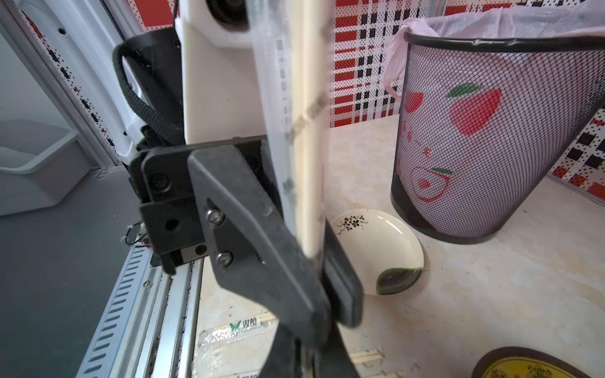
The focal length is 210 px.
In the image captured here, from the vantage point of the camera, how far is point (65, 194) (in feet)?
1.691

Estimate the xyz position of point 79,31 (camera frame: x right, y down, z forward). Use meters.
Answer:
(-0.228, -0.146, 0.213)

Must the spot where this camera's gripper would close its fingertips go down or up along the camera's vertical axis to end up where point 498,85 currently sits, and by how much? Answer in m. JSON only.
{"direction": "up", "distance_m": 0.145}

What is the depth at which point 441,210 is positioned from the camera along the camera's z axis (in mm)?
328

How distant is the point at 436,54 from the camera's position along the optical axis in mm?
236

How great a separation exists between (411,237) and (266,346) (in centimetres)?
26.1

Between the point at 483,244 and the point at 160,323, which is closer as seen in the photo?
the point at 160,323

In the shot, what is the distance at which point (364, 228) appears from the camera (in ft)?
1.258

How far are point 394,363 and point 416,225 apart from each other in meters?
0.206

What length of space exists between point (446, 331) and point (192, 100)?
1.136 ft

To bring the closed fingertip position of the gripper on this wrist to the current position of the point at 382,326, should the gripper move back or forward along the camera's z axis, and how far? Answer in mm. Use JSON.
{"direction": "forward", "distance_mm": 173}

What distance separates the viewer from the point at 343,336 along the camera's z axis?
262 mm

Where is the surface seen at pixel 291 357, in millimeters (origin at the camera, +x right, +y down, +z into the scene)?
(-4, 48, 63)

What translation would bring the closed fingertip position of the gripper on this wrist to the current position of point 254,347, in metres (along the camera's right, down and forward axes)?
(-0.063, 0.136, 0.165)

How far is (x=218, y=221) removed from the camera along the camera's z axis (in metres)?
0.096

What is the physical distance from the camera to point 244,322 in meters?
0.282

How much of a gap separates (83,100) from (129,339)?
567mm

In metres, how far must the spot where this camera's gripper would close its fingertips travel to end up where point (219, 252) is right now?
0.046

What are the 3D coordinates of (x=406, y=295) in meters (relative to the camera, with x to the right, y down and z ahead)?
(0.142, 0.143, 0.295)

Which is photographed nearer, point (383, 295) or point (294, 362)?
point (294, 362)

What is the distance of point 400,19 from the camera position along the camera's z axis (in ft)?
2.101

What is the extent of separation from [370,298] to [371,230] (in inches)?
4.51

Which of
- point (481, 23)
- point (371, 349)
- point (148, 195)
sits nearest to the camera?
point (148, 195)

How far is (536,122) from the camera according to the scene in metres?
0.221

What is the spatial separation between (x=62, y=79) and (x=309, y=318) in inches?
30.21

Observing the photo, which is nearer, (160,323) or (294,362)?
(294,362)

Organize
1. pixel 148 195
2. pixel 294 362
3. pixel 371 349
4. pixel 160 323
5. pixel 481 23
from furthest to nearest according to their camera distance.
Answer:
pixel 481 23
pixel 160 323
pixel 371 349
pixel 148 195
pixel 294 362
